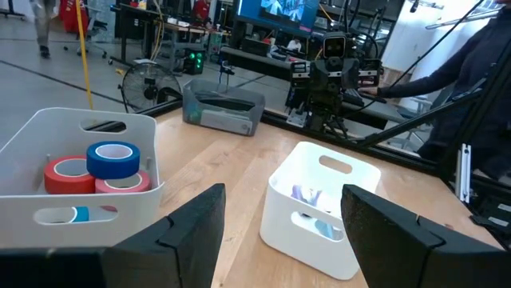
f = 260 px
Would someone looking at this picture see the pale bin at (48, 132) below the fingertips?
no

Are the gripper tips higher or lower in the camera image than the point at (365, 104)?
lower

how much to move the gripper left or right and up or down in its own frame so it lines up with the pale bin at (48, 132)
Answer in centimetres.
left: 27.7 / down: 3.8

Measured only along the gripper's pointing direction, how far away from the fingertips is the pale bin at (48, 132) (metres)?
0.214

